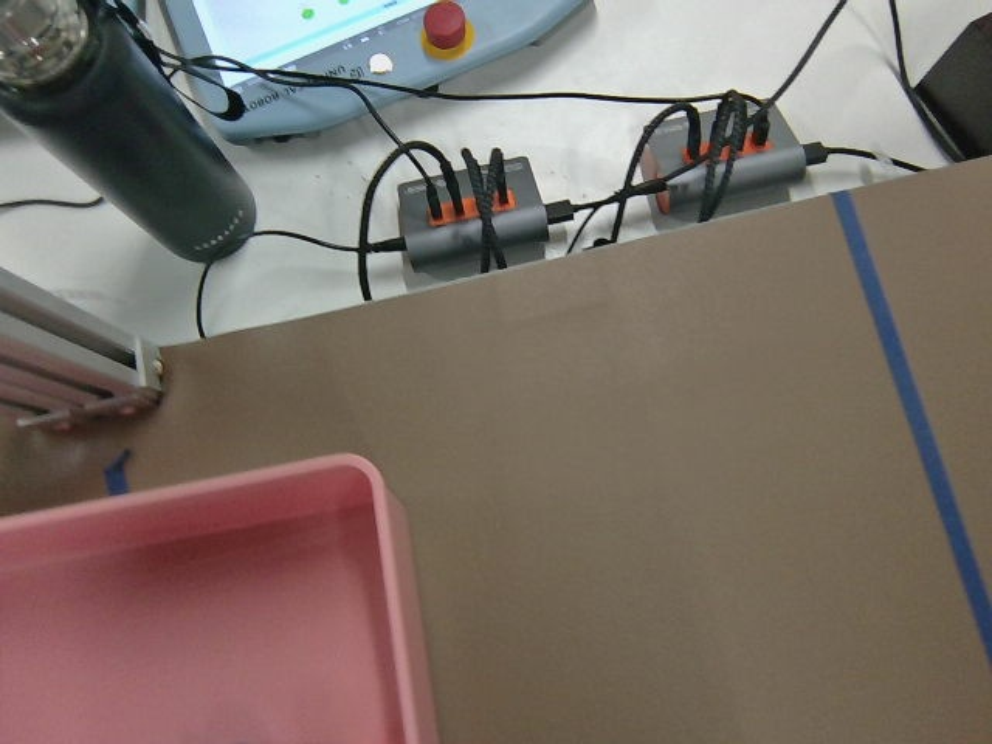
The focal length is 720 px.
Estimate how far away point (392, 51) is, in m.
0.506
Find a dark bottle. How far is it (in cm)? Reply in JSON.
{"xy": [81, 86], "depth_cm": 33.4}
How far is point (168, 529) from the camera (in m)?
0.327
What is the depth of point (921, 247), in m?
0.379
